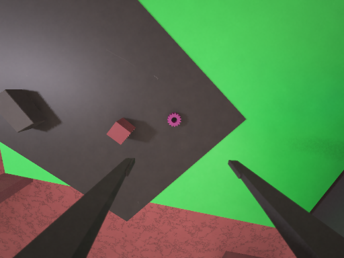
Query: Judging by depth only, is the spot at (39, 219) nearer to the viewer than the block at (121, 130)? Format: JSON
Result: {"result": false}
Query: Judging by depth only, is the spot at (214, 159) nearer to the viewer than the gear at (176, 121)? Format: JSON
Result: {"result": false}
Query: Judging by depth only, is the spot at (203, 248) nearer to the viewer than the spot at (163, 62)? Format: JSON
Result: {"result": false}
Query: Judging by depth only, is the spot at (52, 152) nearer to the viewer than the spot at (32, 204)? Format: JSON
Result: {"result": true}
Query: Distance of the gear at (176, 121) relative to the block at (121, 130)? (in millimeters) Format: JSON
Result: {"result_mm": 98}
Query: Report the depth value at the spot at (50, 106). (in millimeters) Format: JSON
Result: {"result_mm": 237}
